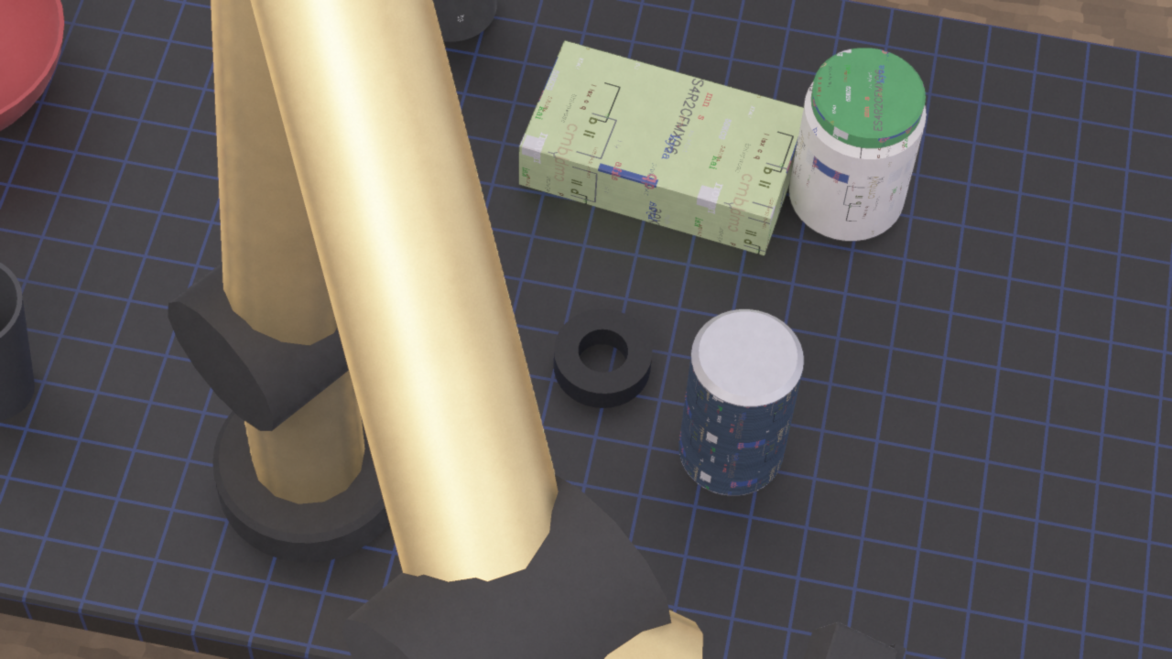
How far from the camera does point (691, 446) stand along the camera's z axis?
1427 millimetres

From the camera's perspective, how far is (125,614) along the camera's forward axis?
4.596 feet

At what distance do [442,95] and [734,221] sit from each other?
65.6cm

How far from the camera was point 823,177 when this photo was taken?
59.11 inches

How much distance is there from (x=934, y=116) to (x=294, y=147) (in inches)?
31.63

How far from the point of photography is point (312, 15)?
0.87 metres

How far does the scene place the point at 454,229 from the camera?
0.88 metres

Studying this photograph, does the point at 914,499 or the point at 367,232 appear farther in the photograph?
the point at 914,499

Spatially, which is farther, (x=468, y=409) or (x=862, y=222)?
(x=862, y=222)

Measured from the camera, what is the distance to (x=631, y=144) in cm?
153.6

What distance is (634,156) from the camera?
1.53 metres

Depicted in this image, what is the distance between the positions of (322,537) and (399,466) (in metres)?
0.51

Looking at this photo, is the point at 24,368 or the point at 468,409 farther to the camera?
the point at 24,368

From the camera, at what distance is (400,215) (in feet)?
2.87

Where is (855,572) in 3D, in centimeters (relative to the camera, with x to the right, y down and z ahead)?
(16.5, 14.9, 143.0)

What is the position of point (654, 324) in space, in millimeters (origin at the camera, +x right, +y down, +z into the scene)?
(44, -3, 1518)

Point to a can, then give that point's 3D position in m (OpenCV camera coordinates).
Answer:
[739,401], at (0.089, 0.042, 1.353)

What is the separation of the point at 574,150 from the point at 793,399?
25.6 cm

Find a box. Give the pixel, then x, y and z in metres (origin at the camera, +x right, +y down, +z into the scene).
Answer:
[661,147], at (0.050, -0.120, 1.535)
